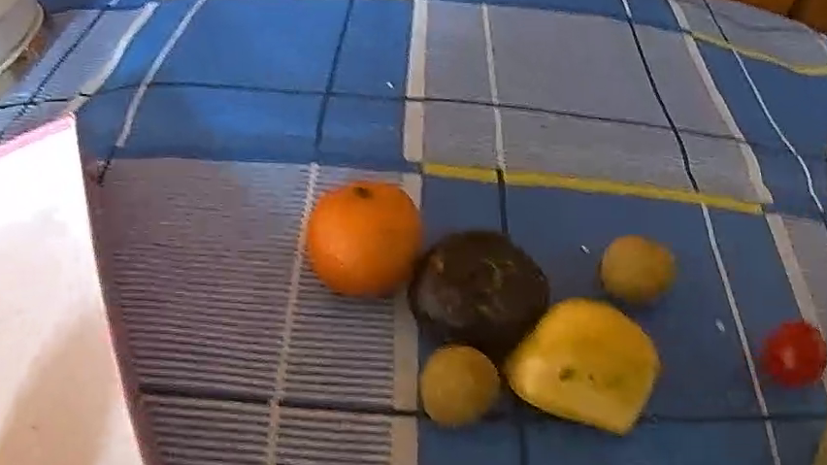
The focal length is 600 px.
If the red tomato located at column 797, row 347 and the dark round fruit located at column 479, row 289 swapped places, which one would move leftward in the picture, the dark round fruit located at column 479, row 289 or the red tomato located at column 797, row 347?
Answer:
The red tomato.
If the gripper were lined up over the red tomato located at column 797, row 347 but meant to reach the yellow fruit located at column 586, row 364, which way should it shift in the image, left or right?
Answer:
Left.
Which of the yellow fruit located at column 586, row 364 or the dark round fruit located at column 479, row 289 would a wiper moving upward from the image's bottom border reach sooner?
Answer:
The yellow fruit.
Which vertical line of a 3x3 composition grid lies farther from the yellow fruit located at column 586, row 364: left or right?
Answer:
Left.
